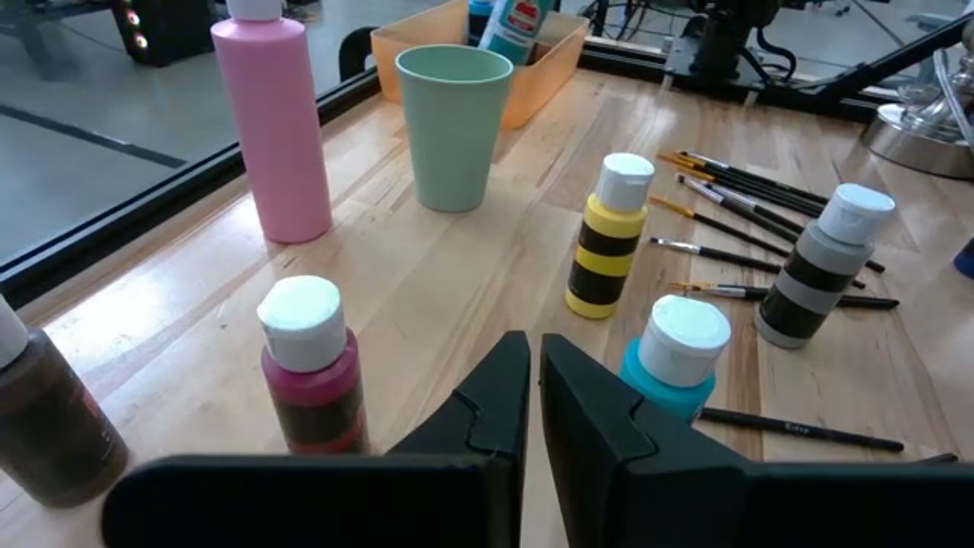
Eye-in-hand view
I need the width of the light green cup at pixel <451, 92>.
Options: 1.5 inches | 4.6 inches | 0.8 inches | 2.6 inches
2.6 inches
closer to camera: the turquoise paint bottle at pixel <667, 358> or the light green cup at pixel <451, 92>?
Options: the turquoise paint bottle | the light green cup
the turquoise paint bottle
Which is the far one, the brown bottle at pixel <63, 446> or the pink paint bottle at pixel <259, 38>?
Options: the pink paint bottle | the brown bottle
the pink paint bottle
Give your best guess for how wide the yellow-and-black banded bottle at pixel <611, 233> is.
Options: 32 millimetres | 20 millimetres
32 millimetres
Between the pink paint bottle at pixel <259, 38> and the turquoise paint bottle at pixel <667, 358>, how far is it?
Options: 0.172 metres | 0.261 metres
0.261 metres
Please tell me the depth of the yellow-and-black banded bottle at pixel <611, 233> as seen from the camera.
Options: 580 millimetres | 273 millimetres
273 millimetres
